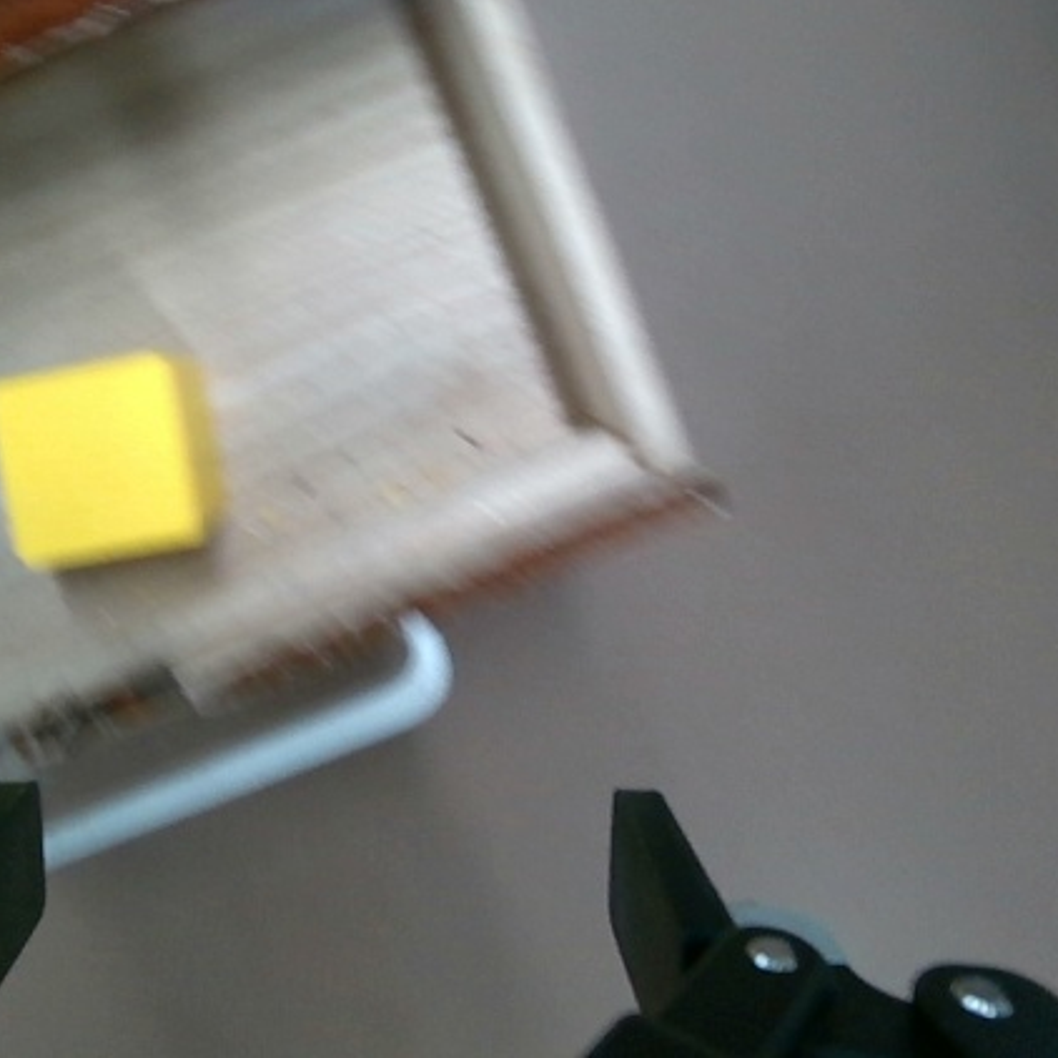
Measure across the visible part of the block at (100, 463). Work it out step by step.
Actual size ~ 6.0 cm
Edge pixels: (0, 483), (217, 440)
Apparent size = sqrt((217 - 0)**2 + (483 - 440)**2) = 221 px
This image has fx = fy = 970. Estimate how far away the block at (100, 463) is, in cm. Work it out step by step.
Depth = focal length * actual size / apparent size = 970 * 6.0 / 221 = 26.3 cm
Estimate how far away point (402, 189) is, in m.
0.29
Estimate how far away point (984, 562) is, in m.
0.42
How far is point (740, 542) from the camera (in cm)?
42.2
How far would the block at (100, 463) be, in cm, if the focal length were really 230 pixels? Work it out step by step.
Depth = focal length * actual size / apparent size = 230 * 6.0 / 221 = 6.2 cm
